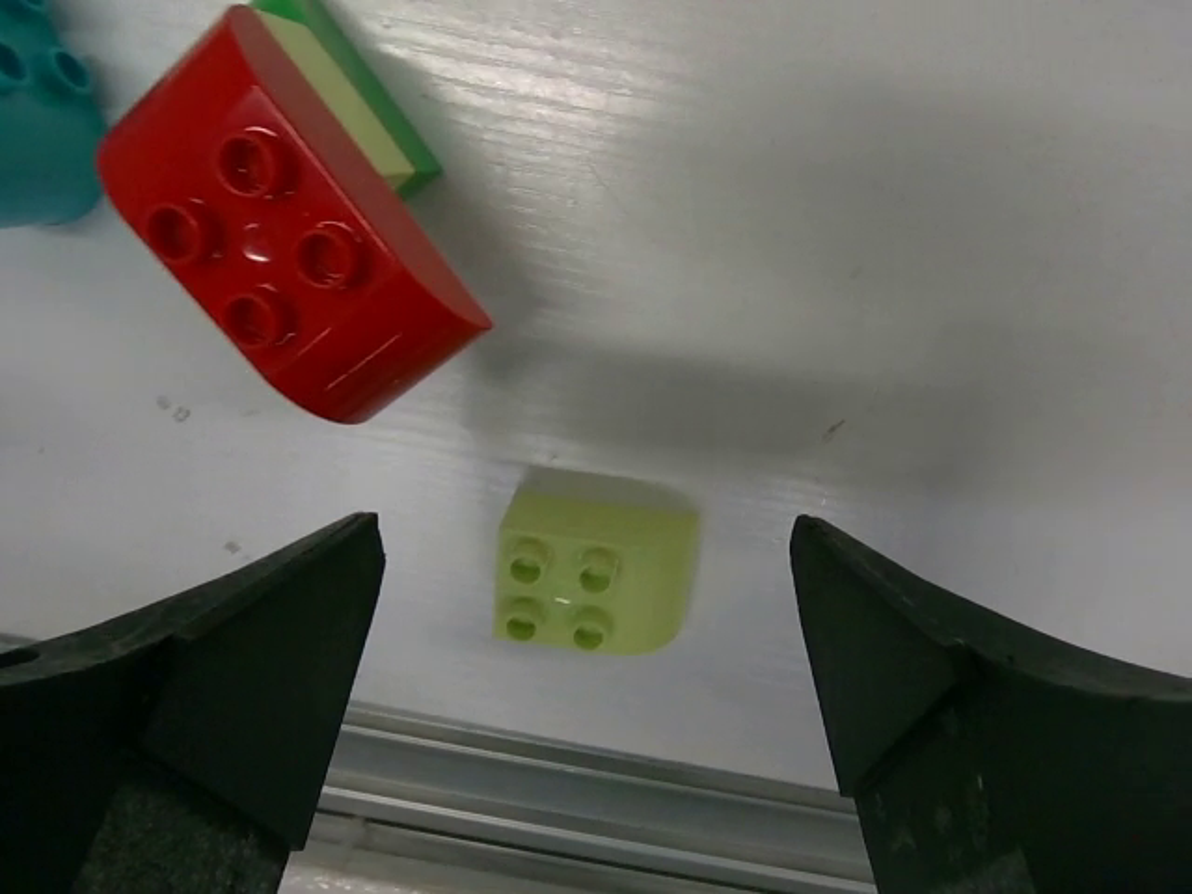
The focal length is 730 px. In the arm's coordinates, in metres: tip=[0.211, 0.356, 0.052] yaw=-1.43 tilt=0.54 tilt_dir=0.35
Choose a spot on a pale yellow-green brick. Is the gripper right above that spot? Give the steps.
Pale yellow-green brick: pixel (596, 587)
Going straight down, the gripper lands at: (606, 473)
Error right in the picture ~ 0.000 m
Error up in the picture ~ -0.020 m
Picture right, in the arm's axes = (cos(yaw), sin(yaw)) = (cos(-1.43), sin(-1.43)) = (0.140, -0.990)
Picture up, in the arm's axes = (-sin(yaw), cos(yaw)) = (0.990, 0.140)
Move = error right * picture right + error up * picture up = 0.000 * (0.140, -0.990) + (-0.020) * (0.990, 0.140) = (-0.020, -0.003) m
Goal = tip + move = (0.211, 0.356) + (-0.020, -0.003) = (0.191, 0.353) m
Length of the move = sqrt((-0.020)**2 + (-0.003)**2) = 0.02022 m
Lined up (within 0.02 m)? 0.02022 >= 0.02, so no
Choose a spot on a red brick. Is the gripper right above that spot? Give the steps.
Red brick: pixel (280, 215)
Going straight down, the gripper lands at: (606, 473)
Error right in the picture ~ -0.041 m
Error up in the picture ~ 0.063 m
Picture right, in the arm's axes = (cos(yaw), sin(yaw)) = (cos(-1.43), sin(-1.43)) = (0.140, -0.990)
Picture up, in the arm's axes = (-sin(yaw), cos(yaw)) = (0.990, 0.140)
Move = error right * picture right + error up * picture up = -0.041 * (0.140, -0.990) + 0.063 * (0.990, 0.140) = (0.057, 0.049) m
Goal = tip + move = (0.211, 0.356) + (0.057, 0.049) = (0.268, 0.405) m
Length of the move = sqrt(0.057**2 + 0.049**2) = 0.075 m
Lined up (within 0.02 m)? 0.075 >= 0.02, so no
